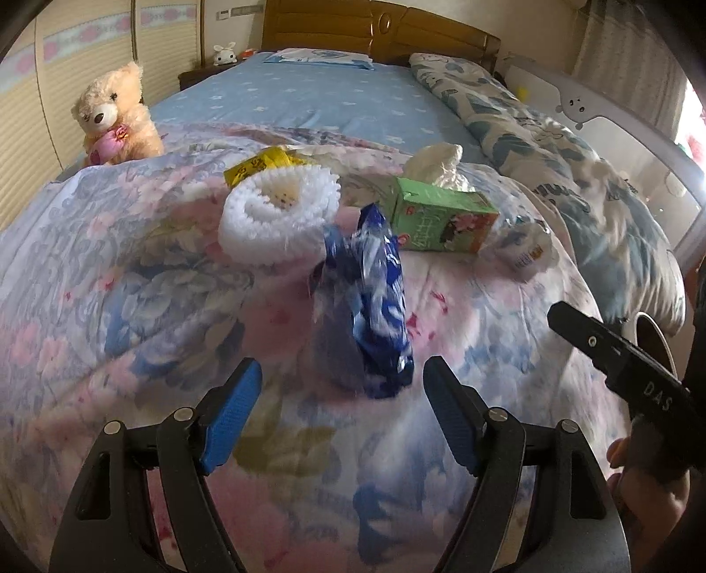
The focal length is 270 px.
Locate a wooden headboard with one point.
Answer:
(379, 35)

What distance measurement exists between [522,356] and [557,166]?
1.510 ft

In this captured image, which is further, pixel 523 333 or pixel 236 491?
pixel 523 333

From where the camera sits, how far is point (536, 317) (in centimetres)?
18.3

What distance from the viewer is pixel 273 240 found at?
143 millimetres

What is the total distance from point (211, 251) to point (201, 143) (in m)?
0.298

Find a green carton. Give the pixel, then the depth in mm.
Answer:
(443, 220), 188 mm

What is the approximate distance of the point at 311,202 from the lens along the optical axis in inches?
5.99

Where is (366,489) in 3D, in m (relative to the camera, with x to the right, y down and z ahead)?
(0.013, 0.099, 0.108)

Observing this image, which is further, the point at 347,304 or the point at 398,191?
the point at 398,191

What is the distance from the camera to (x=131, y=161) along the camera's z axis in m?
0.266

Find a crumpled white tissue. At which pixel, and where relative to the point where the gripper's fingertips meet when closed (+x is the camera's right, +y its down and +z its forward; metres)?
[435, 165], offset (0.084, -0.145, 0.084)

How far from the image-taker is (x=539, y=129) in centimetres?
66.6

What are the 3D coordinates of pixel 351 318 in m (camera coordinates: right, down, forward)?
(0.004, 0.012, 0.114)

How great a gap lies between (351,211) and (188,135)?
1.468ft

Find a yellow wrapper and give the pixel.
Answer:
(260, 165)

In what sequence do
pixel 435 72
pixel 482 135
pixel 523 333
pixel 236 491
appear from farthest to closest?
pixel 435 72 → pixel 482 135 → pixel 523 333 → pixel 236 491

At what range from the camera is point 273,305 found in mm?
166

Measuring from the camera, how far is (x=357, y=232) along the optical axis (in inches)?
5.76

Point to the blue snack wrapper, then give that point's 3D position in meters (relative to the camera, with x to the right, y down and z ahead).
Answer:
[375, 303], at (0.015, 0.006, 0.117)

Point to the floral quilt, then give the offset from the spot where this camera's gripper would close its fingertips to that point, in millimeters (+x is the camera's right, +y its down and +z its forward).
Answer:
(132, 308), offset (-148, -21, 21)

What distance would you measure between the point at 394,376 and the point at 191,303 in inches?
5.29

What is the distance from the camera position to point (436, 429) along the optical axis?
0.424 ft
